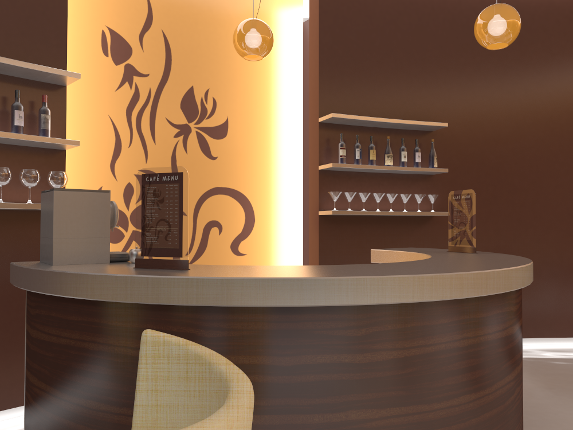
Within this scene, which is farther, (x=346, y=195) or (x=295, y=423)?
(x=346, y=195)

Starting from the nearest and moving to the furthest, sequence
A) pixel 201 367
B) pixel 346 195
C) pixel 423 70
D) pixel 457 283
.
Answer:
pixel 201 367
pixel 457 283
pixel 346 195
pixel 423 70

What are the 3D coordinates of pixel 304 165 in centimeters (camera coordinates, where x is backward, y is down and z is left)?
(-624, -61, -22)

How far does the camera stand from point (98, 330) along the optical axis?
76.0 inches

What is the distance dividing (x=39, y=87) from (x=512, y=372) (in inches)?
130

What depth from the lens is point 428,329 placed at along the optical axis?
1.92 meters

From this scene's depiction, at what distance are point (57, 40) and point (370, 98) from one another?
2813 mm

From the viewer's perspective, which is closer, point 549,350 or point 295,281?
point 295,281

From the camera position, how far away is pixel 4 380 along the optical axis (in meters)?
3.24

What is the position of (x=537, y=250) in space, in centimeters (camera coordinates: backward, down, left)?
(-536, 38, -265)

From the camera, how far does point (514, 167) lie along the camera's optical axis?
5.35 meters

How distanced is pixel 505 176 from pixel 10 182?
4575 millimetres

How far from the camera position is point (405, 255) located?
11.5 ft

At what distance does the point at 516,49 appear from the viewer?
5.38m

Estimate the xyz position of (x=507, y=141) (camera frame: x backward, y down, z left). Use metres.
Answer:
(-5.35, -0.77, -2.33)

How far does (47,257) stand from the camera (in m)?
2.30

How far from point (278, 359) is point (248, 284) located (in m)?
0.29

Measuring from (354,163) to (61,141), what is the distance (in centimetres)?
255

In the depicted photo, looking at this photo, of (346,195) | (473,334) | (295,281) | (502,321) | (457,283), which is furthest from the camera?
(346,195)

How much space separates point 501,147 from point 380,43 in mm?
1685

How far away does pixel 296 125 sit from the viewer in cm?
552

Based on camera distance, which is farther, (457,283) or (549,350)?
(549,350)

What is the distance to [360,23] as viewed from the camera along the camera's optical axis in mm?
4942
